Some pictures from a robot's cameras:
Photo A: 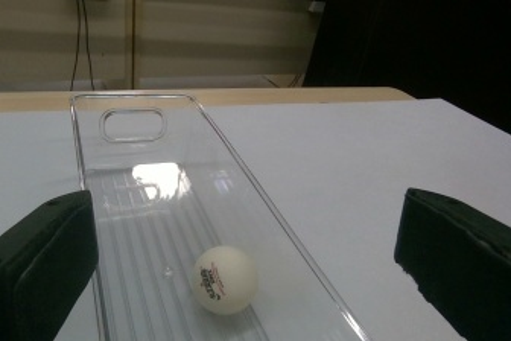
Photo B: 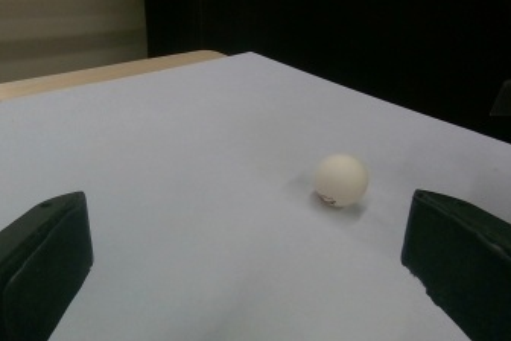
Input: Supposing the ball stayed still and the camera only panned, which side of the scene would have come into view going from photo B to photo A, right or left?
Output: right
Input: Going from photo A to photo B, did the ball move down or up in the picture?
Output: up
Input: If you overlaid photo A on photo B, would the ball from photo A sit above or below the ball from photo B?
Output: below
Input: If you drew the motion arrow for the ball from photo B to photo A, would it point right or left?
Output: left
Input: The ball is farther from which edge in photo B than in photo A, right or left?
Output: left
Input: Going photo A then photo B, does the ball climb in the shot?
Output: yes
